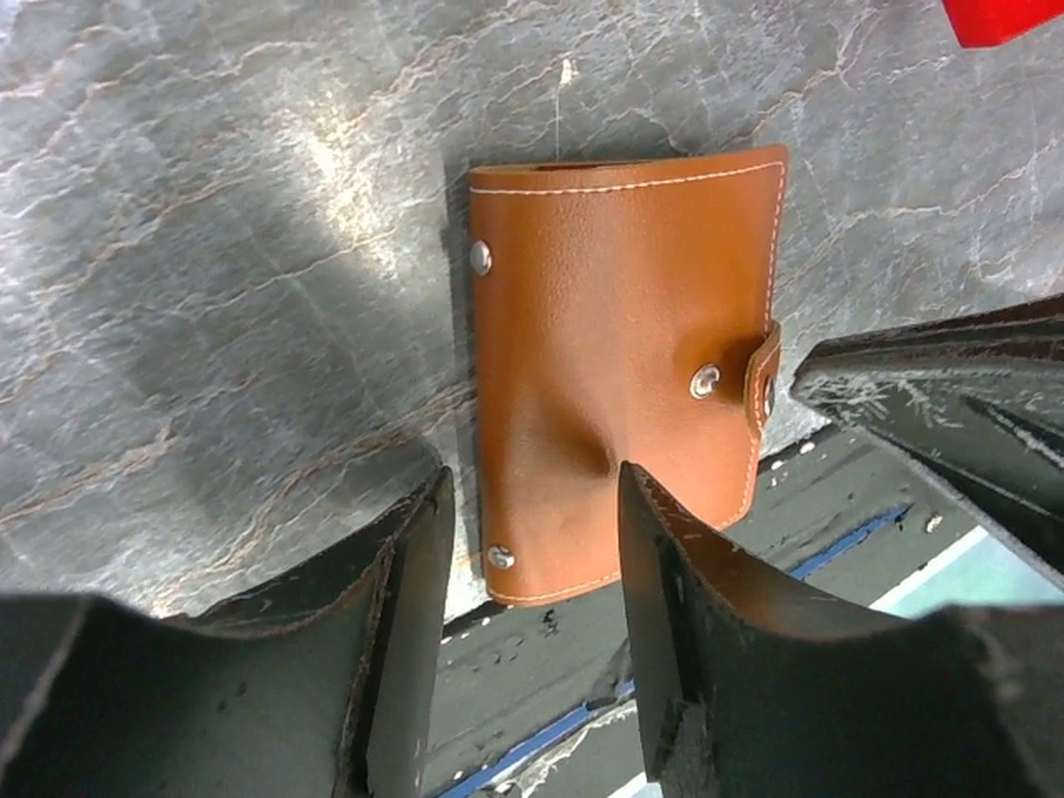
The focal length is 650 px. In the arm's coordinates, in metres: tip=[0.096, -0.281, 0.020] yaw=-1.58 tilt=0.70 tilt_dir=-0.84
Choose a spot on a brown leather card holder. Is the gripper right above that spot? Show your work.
Brown leather card holder: at (629, 333)
Going straight down, the gripper lands at: (531, 485)
Gap right in the picture ≈ 0.021 m
Gap up in the picture ≈ 0.035 m
Picture right, in the arm's axes = (cos(yaw), sin(yaw)) = (cos(-1.58), sin(-1.58)) = (-0.009, -1.000)
Picture up, in the arm's axes = (-sin(yaw), cos(yaw)) = (1.000, -0.009)
Move = gap right × picture right + gap up × picture up = 0.021 × (-0.009, -1.000) + 0.035 × (1.000, -0.009) = (0.035, -0.021) m
New position = tip + move = (0.096, -0.281) + (0.035, -0.021) = (0.131, -0.302) m
Length of the move = √(0.035² + (-0.021)²) = 0.041 m
Lined up (within 0.02 m)? 0.041 ≥ 0.02, so no
